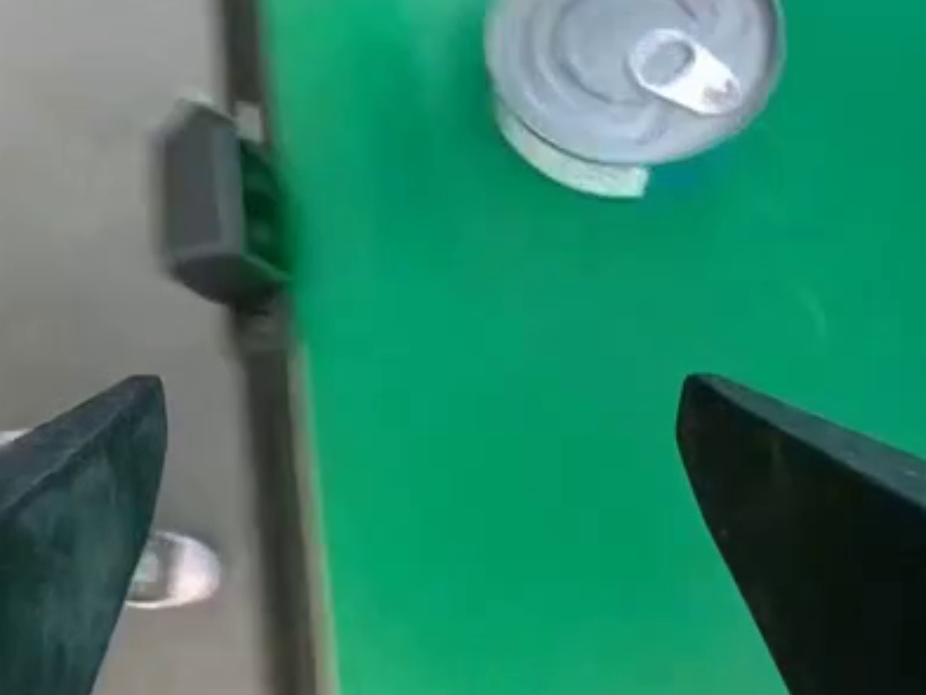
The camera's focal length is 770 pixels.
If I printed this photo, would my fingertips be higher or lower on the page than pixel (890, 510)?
higher
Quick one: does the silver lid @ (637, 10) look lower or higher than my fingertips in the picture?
higher
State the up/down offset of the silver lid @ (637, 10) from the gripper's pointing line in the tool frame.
up 5 cm
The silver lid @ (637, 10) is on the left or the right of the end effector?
right
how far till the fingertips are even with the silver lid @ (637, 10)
16 cm
